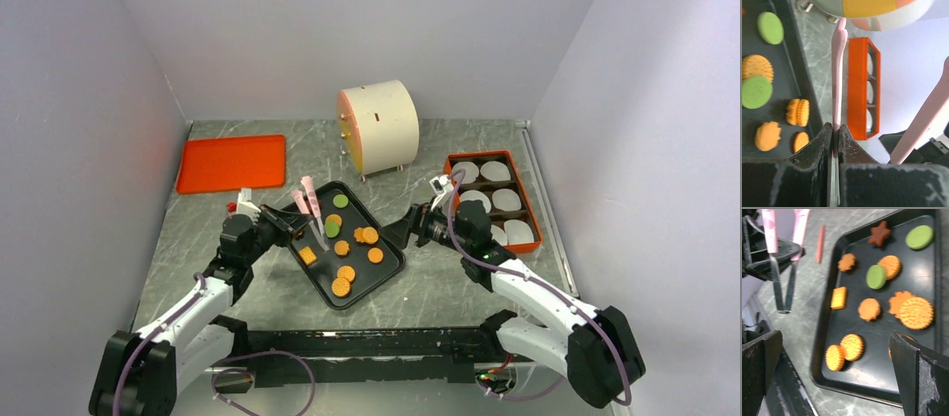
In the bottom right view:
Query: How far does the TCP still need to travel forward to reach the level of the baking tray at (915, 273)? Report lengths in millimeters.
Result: 173 millimeters
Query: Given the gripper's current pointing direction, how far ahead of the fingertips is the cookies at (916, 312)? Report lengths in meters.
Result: 0.093 meters
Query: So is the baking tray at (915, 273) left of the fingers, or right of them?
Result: Right
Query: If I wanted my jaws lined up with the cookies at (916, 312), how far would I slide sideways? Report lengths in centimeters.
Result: Right: 11.3 centimeters
